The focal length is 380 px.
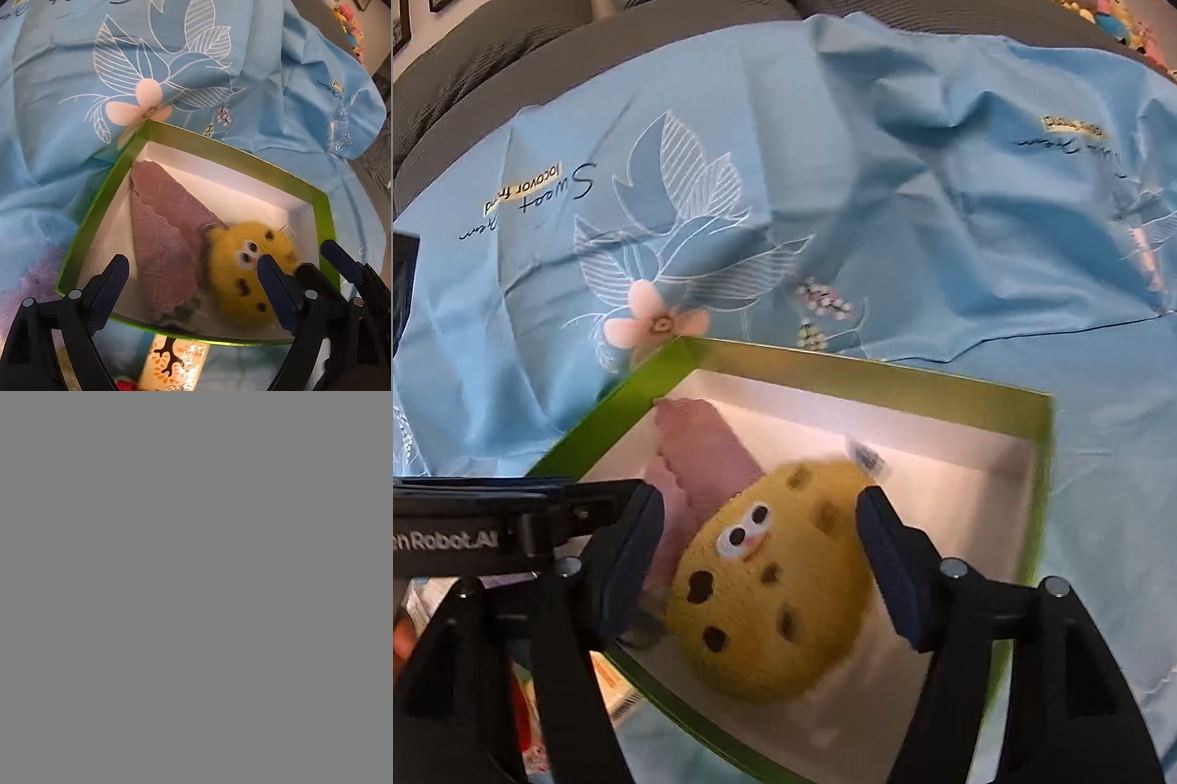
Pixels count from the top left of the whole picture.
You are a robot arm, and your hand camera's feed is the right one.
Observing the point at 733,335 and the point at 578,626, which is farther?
the point at 733,335

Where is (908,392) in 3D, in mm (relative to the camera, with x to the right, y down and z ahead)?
(71, 0, 210)

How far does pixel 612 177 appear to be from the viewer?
0.24 meters

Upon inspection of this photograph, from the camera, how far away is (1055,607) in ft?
0.19

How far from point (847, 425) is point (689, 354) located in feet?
0.46

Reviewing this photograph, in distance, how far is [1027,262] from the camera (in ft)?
0.99

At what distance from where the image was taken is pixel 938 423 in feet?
0.69

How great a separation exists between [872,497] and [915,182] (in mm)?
290

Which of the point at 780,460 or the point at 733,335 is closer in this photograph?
the point at 780,460

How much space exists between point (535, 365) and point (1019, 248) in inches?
18.41

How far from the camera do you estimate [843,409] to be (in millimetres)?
249

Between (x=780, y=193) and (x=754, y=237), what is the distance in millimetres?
37

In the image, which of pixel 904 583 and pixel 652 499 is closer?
pixel 904 583

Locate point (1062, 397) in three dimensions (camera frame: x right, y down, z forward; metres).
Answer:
(0.230, 0.004, 0.251)

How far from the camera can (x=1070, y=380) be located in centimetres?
26.1

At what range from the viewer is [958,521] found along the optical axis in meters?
0.20

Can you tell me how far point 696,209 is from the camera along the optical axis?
0.803ft
